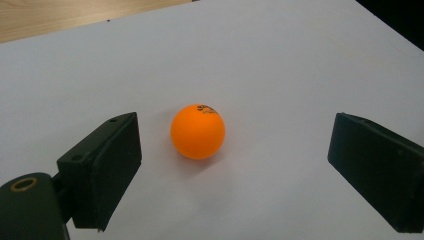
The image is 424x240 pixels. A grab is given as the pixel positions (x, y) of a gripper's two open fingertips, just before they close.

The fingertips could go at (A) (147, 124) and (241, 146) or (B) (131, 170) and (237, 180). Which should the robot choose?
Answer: A

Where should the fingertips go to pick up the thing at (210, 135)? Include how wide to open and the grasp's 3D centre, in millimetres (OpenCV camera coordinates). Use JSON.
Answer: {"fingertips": [[156, 127], [232, 152]], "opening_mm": 62, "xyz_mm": [-14, 16, 170]}

